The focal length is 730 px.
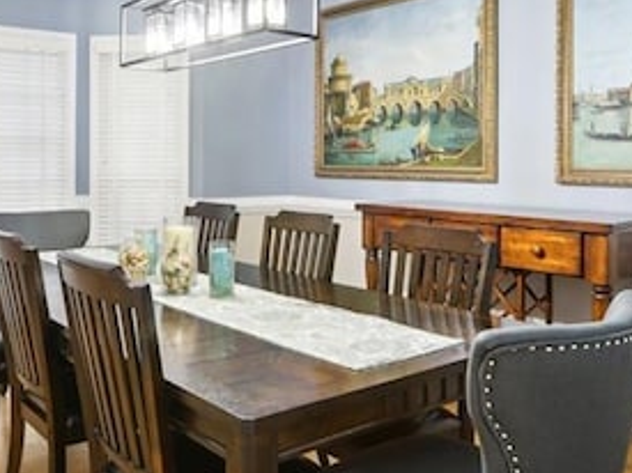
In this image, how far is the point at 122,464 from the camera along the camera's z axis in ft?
6.34

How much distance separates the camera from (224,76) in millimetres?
5177

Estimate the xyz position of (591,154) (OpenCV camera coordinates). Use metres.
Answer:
(1.31, -0.41, 3.67)

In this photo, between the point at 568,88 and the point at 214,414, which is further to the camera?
the point at 568,88

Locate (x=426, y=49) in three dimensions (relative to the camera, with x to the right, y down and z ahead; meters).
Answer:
(0.65, -1.12, 4.36)

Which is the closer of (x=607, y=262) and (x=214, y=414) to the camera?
(x=214, y=414)

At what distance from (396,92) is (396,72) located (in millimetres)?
128

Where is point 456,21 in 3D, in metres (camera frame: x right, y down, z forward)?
(0.79, -1.23, 4.18)

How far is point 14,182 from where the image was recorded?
4733 millimetres

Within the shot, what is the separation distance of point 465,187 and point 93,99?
8.49ft

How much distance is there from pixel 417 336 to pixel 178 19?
4.93 ft

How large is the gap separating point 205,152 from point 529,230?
8.47 ft

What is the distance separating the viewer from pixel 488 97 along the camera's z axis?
4064 millimetres

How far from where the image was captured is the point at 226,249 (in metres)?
2.66

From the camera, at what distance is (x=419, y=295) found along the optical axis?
9.20ft

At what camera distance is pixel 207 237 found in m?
3.76

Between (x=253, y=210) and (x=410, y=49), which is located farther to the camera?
(x=253, y=210)

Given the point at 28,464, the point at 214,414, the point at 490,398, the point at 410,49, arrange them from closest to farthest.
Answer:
the point at 490,398
the point at 214,414
the point at 28,464
the point at 410,49

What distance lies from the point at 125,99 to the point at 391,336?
138 inches

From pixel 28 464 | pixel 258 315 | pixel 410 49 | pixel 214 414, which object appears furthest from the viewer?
pixel 410 49

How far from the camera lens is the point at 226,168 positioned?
526 centimetres

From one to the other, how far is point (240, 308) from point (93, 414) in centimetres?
63

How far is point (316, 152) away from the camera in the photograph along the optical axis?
203 inches
